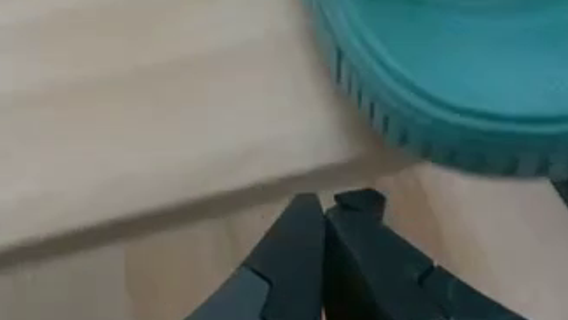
Pixel x=145, y=256 nearer to the lens than pixel x=374, y=56?

no

Pixel x=119, y=235 nearer to the lens than pixel x=128, y=56?

yes

Pixel x=201, y=95 nearer to the lens than pixel x=453, y=32?

no

the depth at pixel x=436, y=25?

The depth is 11.9 centimeters.

What distance is there between pixel x=145, y=256 and pixel x=374, y=56?

Straight line: 19.6 centimeters.

